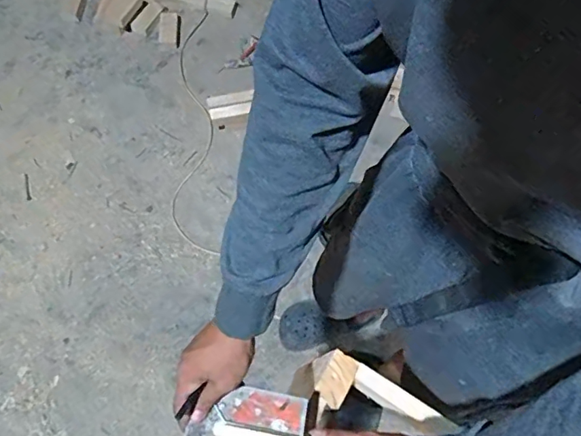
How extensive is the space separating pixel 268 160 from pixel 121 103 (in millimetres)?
1358

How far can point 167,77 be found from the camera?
63.78 inches

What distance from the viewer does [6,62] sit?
5.376 feet

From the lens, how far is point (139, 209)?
1.471 meters

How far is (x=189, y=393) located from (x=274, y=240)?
19.8 centimetres

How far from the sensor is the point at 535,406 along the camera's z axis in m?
0.431

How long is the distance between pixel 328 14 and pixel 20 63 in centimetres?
170.5

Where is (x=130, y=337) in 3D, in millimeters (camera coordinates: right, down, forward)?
(-442, 319, 1329)

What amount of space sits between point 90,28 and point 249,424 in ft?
5.309

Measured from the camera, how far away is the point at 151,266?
141.1cm

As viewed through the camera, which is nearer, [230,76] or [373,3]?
[373,3]

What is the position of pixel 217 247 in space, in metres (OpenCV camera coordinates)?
(-0.223, 0.081, 1.438)

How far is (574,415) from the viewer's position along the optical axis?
1.275 feet

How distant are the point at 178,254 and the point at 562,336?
1.121 metres

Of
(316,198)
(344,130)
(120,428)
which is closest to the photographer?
(344,130)

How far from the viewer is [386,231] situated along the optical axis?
22.77 inches

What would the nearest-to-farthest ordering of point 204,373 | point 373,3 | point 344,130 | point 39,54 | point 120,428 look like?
point 373,3 → point 344,130 → point 204,373 → point 120,428 → point 39,54

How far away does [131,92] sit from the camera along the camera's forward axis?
5.277 feet

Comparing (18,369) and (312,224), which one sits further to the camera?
(18,369)

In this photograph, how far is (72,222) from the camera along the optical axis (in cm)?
144.2

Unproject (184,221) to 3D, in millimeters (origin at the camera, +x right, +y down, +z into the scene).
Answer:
(-330, 4, 1464)

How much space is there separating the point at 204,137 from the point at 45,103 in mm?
576
